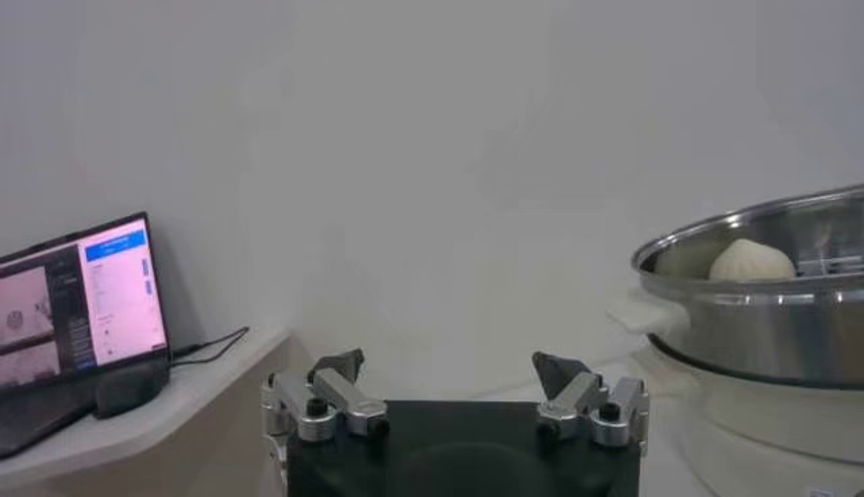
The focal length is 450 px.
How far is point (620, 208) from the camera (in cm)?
68.7
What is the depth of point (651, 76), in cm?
65.9
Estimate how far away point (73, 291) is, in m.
0.76
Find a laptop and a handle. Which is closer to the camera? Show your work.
Laptop: at (83, 323), depth ~ 75.4 cm
Handle: at (643, 312), depth ~ 37.0 cm
Comparison: 37.0 < 75.4
Answer: handle
